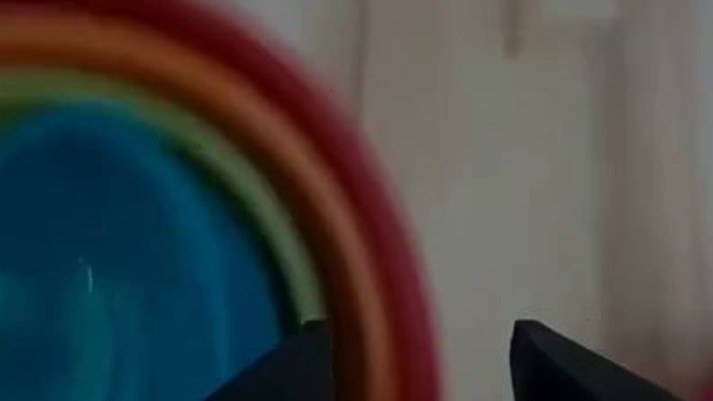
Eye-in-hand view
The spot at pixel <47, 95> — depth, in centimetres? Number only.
18
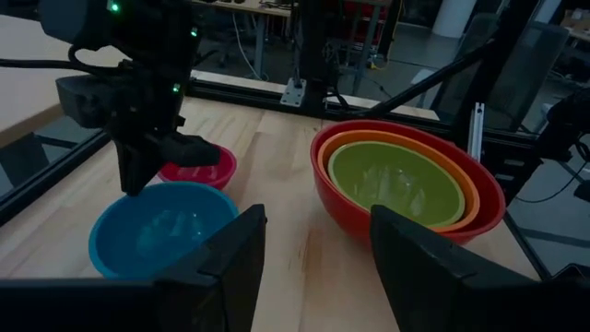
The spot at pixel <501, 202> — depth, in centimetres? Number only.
37
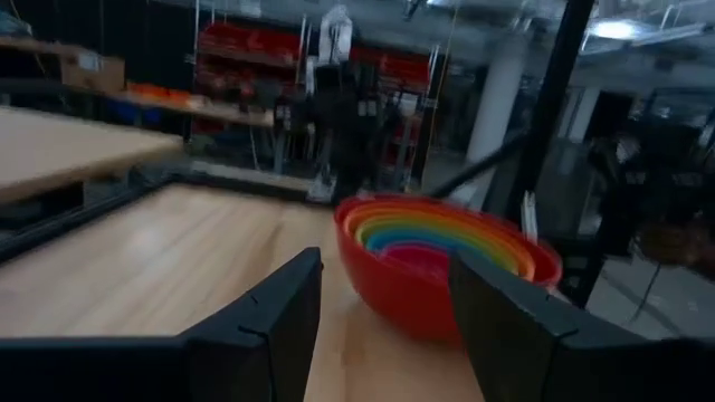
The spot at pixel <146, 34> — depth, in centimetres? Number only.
351
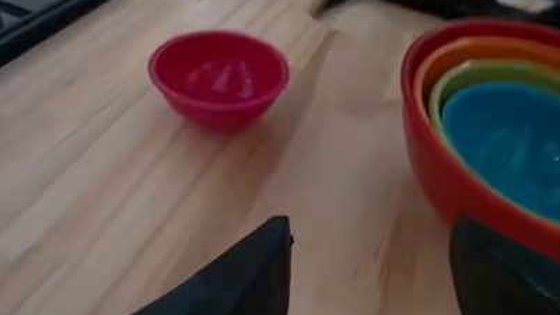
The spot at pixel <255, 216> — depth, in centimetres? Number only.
35
